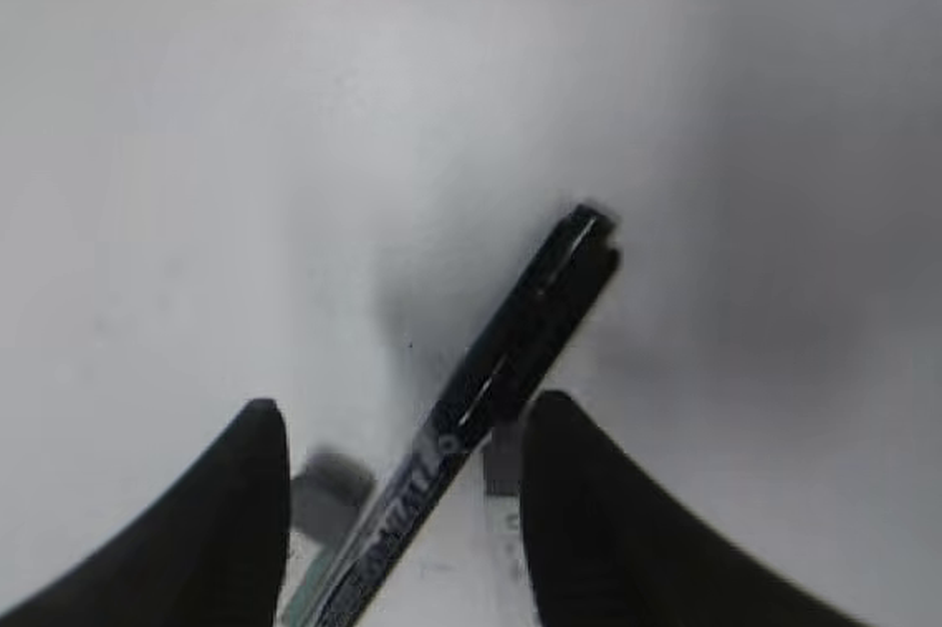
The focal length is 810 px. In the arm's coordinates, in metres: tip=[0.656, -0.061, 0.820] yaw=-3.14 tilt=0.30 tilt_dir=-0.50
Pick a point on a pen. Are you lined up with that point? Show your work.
Pen: pixel (510, 361)
Where the gripper would land: (453, 372)
Error right in the image ≈ 0.011 m
Error up in the image ≈ 0.003 m
Image right, in the arm's axes = (cos(yaw), sin(yaw)) = (cos(-3.14), sin(-3.14)) = (-1.000, -0.002)
Image up, in the arm's axes = (-sin(yaw), cos(yaw)) = (0.002, -1.000)
Move = error right * image right + error up * image up = 0.011 * (-1.000, -0.002) + 0.003 * (0.002, -1.000) = (-0.011, -0.003) m
New position = tip + move = (0.656, -0.061) + (-0.011, -0.003) = (0.645, -0.064) m
Length of the move = sqrt((-0.011)^2 + (-0.003)^2) = 0.011 m
Lined up (within 0.02 m)? 0.011 < 0.02, so yes
